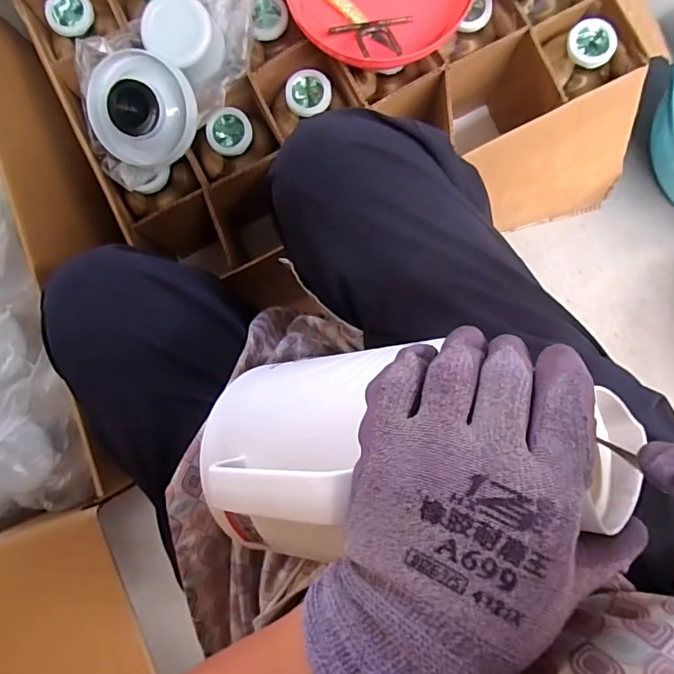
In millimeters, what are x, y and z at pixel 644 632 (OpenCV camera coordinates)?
(119, 114, 188)

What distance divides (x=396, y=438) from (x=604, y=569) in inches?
4.14

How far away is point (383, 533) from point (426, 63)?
0.671 meters

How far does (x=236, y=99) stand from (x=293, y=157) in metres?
0.344

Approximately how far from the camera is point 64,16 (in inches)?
24.65

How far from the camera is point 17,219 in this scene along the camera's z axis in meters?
0.553

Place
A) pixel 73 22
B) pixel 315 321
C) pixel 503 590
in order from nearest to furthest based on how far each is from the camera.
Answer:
pixel 503 590, pixel 315 321, pixel 73 22

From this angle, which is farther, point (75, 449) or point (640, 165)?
point (640, 165)

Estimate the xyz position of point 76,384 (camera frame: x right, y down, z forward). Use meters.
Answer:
(-0.212, 0.039, 0.397)

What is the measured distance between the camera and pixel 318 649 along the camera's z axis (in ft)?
0.575

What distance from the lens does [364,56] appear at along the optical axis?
58.5 cm

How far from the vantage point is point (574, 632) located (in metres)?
0.191

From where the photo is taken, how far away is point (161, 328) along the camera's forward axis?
0.375 m

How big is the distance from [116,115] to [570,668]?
2.104 feet

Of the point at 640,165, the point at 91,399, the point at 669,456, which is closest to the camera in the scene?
the point at 669,456

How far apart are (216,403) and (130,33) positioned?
55.5 cm

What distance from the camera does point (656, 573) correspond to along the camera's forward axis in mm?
265

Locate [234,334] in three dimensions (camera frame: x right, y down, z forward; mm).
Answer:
(-89, -2, 424)

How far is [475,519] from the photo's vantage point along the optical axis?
0.162 m

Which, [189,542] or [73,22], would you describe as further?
[73,22]

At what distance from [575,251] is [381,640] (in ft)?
2.550

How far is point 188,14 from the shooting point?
563 millimetres
